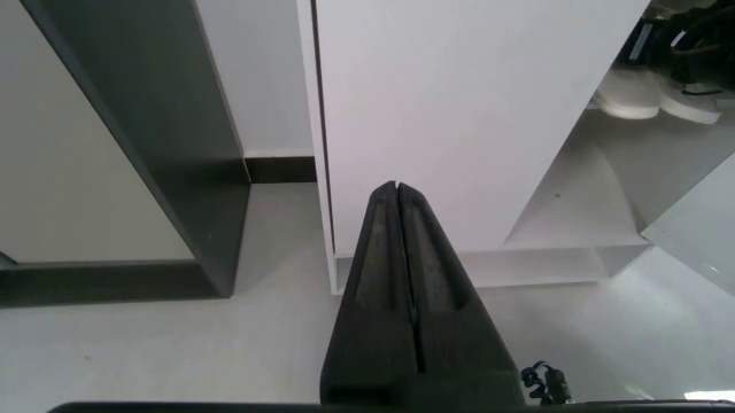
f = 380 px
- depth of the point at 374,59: 0.28 m
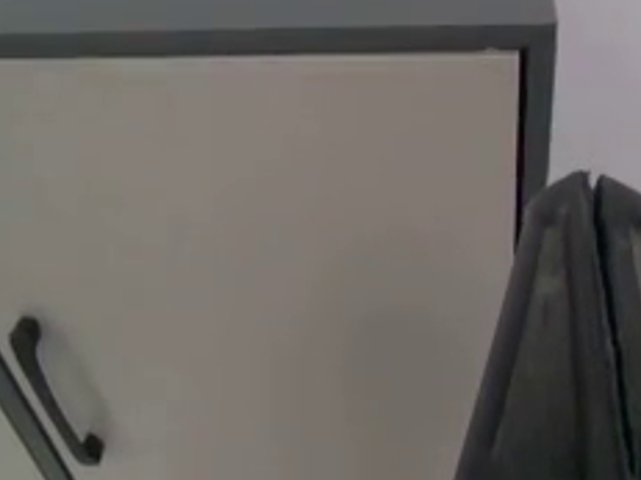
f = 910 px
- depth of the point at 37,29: 0.34 m
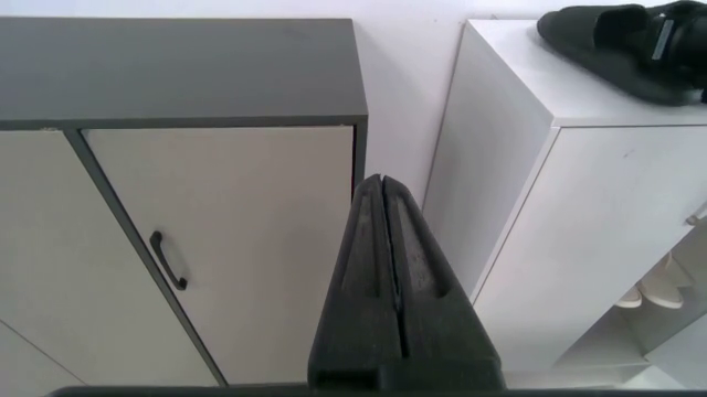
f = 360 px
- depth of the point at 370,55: 0.54 m
